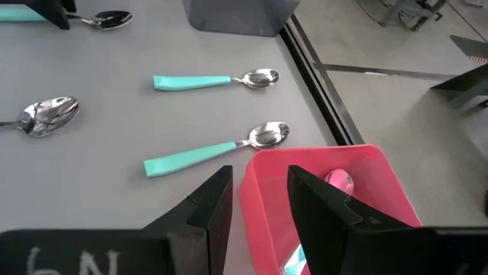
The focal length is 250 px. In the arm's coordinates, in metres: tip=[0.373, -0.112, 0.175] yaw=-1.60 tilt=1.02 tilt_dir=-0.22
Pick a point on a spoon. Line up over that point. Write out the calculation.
Spoon: pixel (268, 134)
Where the gripper would land: (200, 254)
Offset right in the image ≈ 0.072 m
Offset up in the image ≈ 0.148 m
Image right, in the arm's axes = (cos(yaw), sin(yaw)) = (cos(-1.60), sin(-1.60)) = (-0.029, -1.000)
Image up, in the arm's axes = (-sin(yaw), cos(yaw)) = (1.000, -0.029)
Move = offset right × image right + offset up × image up = 0.072 × (-0.029, -1.000) + 0.148 × (1.000, -0.029) = (0.146, -0.076) m
Goal = tip + move = (0.373, -0.112) + (0.146, -0.076) = (0.519, -0.188) m
Length of the move = √(0.146² + (-0.076)²) = 0.165 m
Lined up before moving (within 0.02 m)? 0.165 ≥ 0.02, so no
